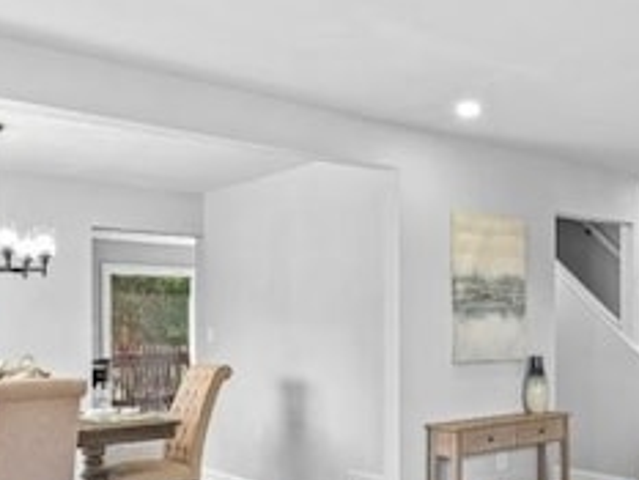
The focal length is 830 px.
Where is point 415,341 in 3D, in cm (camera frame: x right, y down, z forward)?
(56, 58, 473)

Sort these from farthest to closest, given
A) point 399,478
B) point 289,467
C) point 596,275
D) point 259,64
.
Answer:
point 596,275, point 289,467, point 399,478, point 259,64

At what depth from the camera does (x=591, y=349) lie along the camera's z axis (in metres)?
6.15

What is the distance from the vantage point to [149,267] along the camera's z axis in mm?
9045

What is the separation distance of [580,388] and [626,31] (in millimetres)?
3747

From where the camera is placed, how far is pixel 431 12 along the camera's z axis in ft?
10.1

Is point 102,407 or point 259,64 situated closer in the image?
point 259,64

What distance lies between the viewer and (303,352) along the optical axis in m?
5.86

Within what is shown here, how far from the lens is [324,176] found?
570 cm

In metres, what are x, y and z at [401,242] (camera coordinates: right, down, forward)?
(0.48, 0.02, 4.72)

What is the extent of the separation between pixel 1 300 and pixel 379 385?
299 centimetres

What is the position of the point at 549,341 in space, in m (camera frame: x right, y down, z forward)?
(1.55, 0.68, 5.39)

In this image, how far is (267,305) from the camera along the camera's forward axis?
6.34m

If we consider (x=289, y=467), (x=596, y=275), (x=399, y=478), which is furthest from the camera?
(x=596, y=275)

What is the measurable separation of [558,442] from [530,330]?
0.75 meters

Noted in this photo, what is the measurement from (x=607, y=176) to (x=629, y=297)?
1.01 meters

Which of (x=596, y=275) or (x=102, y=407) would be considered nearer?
(x=102, y=407)

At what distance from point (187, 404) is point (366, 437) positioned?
1.12 metres

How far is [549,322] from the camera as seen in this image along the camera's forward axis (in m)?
5.40

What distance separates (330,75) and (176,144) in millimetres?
1690

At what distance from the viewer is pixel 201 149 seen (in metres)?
5.44

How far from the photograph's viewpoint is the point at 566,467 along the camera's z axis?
4978 millimetres

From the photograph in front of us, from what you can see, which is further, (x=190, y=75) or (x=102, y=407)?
(x=102, y=407)
